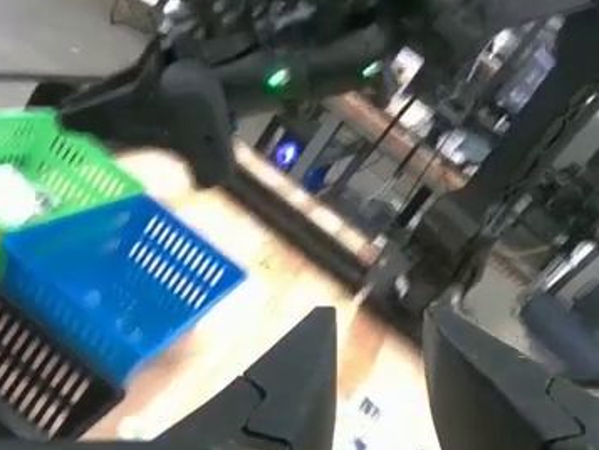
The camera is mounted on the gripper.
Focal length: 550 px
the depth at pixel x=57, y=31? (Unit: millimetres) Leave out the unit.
3219
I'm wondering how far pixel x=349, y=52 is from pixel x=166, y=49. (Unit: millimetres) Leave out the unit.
112
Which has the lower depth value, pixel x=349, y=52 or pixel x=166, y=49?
pixel x=166, y=49
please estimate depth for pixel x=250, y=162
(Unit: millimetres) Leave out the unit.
818
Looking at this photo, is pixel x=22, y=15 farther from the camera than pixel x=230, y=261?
yes
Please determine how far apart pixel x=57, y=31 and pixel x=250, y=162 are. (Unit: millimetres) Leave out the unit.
2916
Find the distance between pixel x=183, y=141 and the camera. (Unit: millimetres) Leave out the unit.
293
